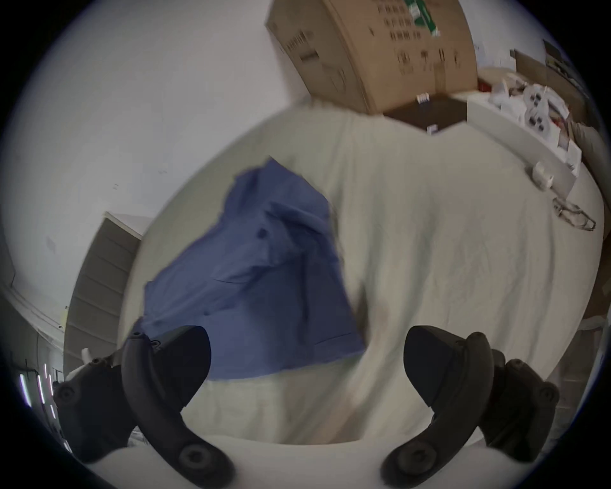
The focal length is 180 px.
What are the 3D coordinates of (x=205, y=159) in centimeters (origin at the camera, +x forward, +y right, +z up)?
(86.2, -57.6, 48.6)

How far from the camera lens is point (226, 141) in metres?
0.825

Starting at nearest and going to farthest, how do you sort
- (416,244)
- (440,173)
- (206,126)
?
(416,244), (440,173), (206,126)

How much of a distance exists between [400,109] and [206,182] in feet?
2.314

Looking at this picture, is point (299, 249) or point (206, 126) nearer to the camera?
point (299, 249)

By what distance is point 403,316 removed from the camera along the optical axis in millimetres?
156

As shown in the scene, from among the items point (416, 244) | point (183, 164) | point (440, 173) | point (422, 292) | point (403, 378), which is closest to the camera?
point (403, 378)

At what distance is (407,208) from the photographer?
0.212 metres

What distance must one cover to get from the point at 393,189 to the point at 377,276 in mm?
133

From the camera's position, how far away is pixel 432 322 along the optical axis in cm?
13.9

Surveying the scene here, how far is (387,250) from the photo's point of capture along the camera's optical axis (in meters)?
0.198

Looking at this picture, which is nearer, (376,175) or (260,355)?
(260,355)

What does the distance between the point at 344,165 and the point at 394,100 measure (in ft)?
0.942

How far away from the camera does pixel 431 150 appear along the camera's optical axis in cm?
23.7

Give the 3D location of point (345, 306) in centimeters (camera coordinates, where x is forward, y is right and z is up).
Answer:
(18.5, 4.3, -6.6)

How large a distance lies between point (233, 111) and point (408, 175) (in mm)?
920

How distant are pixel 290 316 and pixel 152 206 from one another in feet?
4.266

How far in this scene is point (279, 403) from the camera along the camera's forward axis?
0.158 meters

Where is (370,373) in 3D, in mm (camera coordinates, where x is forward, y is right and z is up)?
(142, 64, -128)

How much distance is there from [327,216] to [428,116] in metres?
0.359

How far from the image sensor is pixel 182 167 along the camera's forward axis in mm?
836

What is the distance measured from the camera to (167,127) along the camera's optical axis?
2.081 feet

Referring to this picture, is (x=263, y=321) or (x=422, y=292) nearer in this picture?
(x=422, y=292)
